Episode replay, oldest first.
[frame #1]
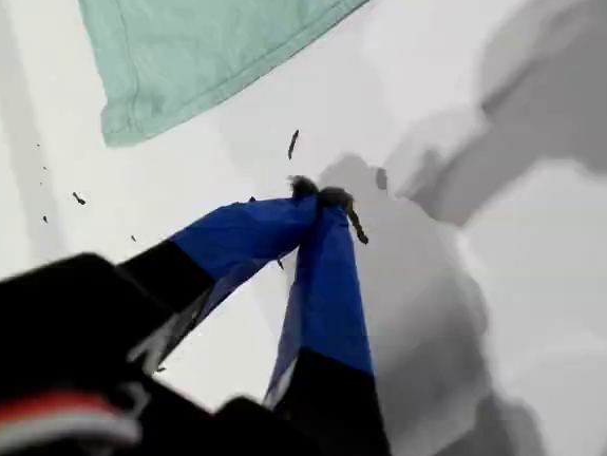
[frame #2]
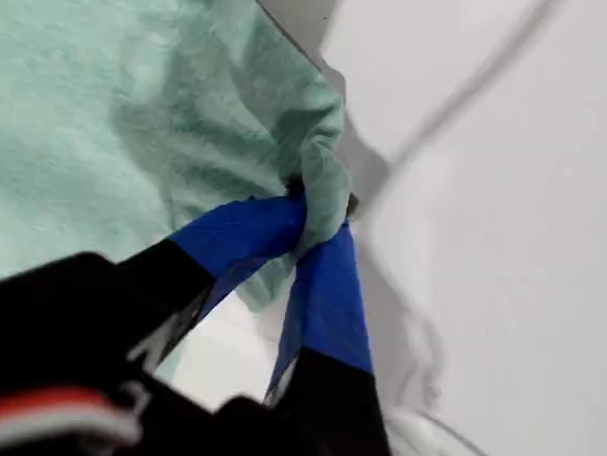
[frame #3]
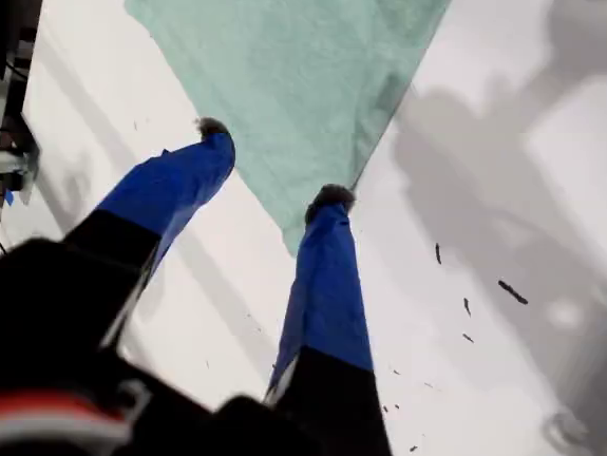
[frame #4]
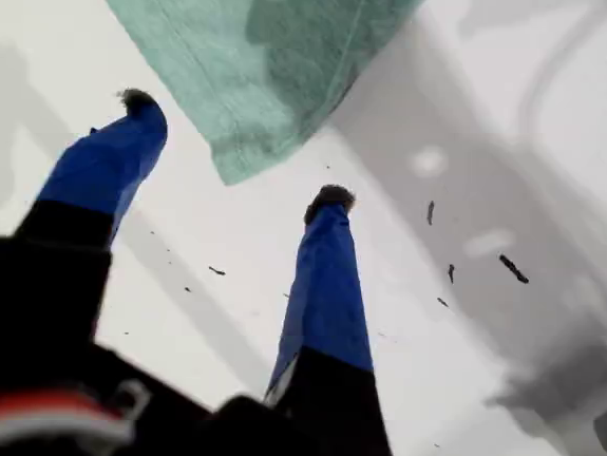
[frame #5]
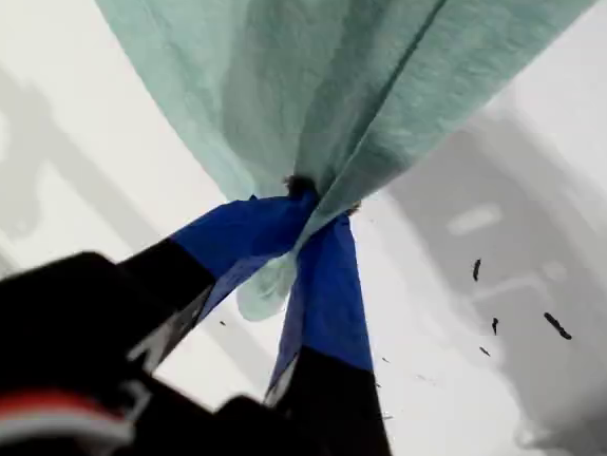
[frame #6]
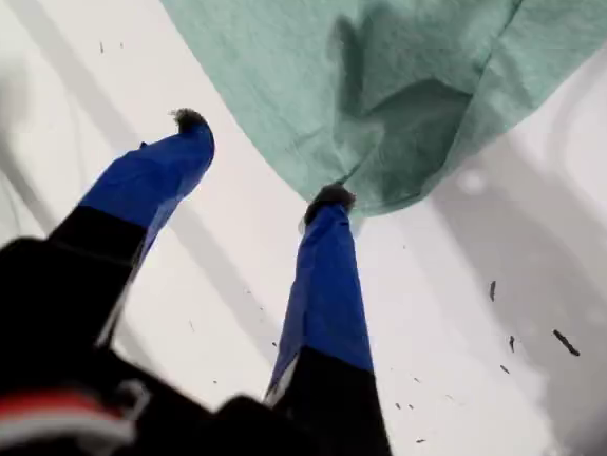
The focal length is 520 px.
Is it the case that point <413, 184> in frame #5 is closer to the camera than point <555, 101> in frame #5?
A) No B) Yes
A)
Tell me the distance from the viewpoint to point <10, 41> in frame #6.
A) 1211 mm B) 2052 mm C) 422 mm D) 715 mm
C)
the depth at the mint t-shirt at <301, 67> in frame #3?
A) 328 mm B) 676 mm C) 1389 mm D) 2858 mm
A)
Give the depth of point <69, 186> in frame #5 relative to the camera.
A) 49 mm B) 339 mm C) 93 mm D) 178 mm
B)
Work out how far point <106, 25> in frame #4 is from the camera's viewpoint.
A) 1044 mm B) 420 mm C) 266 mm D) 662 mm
C)
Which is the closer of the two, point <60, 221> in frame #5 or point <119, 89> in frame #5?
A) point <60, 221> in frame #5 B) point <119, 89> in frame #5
B)
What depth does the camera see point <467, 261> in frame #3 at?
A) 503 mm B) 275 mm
B)
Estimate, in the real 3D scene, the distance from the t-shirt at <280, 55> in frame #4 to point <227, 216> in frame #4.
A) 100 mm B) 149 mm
A)
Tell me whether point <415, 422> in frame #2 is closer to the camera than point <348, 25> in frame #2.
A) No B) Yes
A)
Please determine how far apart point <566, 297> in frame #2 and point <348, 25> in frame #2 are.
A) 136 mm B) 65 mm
A)
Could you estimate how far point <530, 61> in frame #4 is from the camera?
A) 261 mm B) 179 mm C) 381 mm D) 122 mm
B)
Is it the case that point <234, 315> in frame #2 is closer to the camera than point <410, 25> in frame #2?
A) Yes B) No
B)
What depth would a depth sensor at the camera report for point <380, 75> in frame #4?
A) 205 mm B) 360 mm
A)
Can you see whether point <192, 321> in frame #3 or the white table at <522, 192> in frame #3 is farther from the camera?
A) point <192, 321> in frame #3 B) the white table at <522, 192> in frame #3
A)
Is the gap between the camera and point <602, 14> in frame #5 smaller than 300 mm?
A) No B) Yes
B)
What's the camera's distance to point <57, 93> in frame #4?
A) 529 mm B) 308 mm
B)
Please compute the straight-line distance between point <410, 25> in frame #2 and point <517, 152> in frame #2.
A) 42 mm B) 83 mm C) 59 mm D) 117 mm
C)
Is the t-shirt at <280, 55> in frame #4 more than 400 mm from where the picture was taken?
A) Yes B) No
B)
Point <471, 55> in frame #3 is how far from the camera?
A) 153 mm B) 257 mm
B)
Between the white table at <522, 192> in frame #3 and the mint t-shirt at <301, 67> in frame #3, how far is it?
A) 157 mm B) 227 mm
A)
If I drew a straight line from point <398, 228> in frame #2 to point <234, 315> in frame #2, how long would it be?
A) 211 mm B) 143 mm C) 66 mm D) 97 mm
D)
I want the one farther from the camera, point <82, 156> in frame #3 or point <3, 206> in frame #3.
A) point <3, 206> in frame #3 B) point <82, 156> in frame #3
A)
